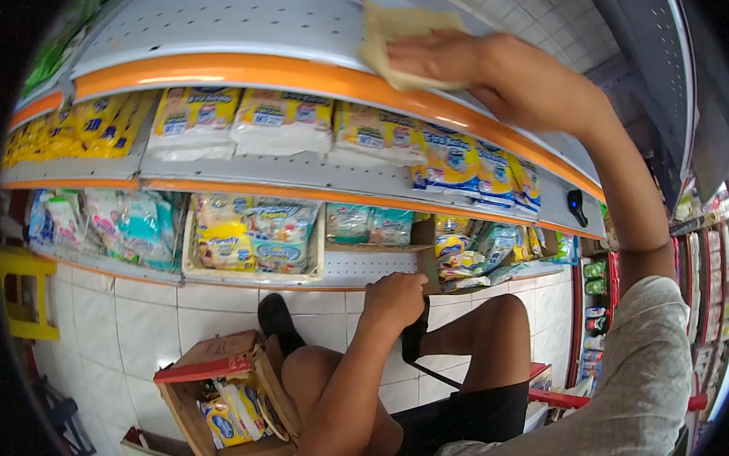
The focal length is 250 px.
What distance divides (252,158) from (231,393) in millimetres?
505

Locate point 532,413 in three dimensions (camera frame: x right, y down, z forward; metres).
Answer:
(0.714, 0.810, 0.668)

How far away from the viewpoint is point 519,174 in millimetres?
506

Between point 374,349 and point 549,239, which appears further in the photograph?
point 549,239

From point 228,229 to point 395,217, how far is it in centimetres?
43.0

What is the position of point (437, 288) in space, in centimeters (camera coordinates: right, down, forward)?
(20.8, 17.4, 67.7)

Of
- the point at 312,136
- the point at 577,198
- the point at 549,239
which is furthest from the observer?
the point at 549,239

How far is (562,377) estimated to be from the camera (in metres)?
1.304

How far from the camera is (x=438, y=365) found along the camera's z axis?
90.8 cm

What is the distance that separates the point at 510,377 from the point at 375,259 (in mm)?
491

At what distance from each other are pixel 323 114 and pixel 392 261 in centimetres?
51.5

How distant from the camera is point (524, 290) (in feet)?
4.048

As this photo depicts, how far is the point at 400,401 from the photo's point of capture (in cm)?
79.4

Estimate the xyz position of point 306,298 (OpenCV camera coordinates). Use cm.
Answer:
(-31.6, 37.9, 129.0)

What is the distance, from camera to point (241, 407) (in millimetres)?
409

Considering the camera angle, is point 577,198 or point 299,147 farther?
point 577,198

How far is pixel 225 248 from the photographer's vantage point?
506mm

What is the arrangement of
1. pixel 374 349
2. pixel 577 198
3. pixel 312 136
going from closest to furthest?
pixel 374 349
pixel 312 136
pixel 577 198

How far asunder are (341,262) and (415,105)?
0.547 m

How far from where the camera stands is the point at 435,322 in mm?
911

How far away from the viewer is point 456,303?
3.315ft

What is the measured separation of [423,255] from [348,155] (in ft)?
1.478

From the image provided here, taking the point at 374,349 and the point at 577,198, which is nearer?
the point at 374,349
